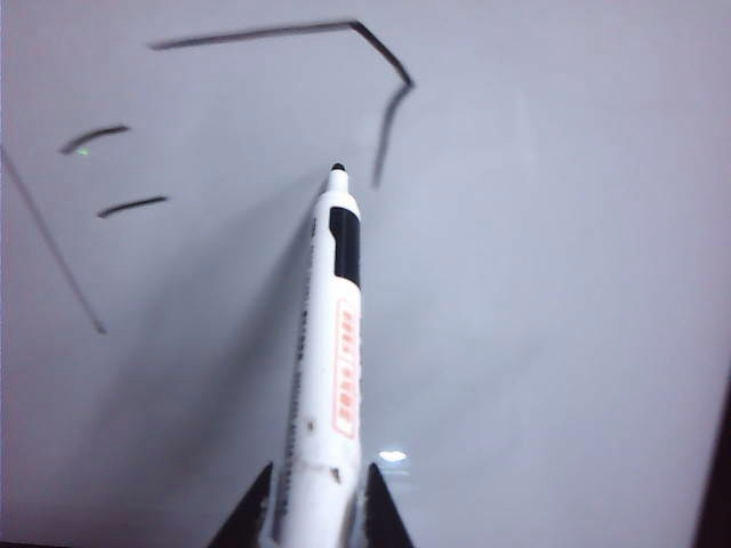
Out of the marker pen seen at (326, 378) and pixel (569, 520), the one further from the camera is pixel (569, 520).
Of pixel (70, 112) and pixel (391, 395), the more remote from the camera is pixel (391, 395).
The distance from the camera to pixel (320, 30) is 156 millimeters.
Along the camera's viewing axis, pixel (73, 170) is 201 millimeters out.
The vector from pixel (320, 30) to the marker pen seen at (326, 378) has a length of 106 millimeters.
